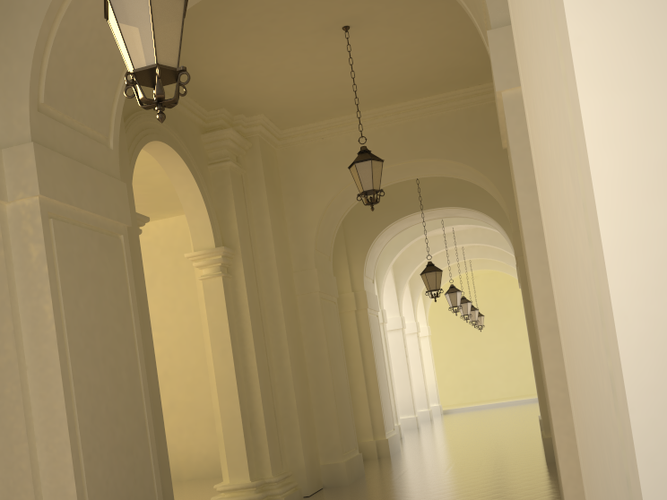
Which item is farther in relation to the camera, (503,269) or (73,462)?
(503,269)

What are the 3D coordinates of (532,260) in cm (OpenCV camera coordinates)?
(134, 7, 530)

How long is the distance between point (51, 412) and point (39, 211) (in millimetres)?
1585

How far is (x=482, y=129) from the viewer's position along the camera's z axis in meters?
14.1

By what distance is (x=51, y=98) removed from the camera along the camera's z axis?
264 inches

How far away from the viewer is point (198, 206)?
12.6 meters

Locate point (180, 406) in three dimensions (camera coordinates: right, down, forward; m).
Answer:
(-3.88, 3.96, 19.57)

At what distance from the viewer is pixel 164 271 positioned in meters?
20.2

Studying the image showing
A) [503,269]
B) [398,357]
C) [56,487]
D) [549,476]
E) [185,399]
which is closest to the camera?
[56,487]

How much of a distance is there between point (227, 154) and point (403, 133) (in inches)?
128

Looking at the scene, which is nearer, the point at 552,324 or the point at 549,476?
the point at 552,324

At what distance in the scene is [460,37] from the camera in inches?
474

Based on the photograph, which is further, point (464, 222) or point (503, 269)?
point (503, 269)

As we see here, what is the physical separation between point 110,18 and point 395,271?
23.8 meters

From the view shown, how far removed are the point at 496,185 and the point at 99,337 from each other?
890cm

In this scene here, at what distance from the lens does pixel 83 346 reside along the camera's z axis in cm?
643

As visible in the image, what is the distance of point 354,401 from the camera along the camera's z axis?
18423mm

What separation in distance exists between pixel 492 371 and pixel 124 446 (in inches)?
1354

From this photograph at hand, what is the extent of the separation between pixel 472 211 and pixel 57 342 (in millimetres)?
13924

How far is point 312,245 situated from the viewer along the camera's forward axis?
14.6 m

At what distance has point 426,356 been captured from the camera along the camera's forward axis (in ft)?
114

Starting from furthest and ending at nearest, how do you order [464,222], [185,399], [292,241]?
[464,222], [185,399], [292,241]

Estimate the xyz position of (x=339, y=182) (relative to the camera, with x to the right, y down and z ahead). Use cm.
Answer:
(11, -121, 1464)
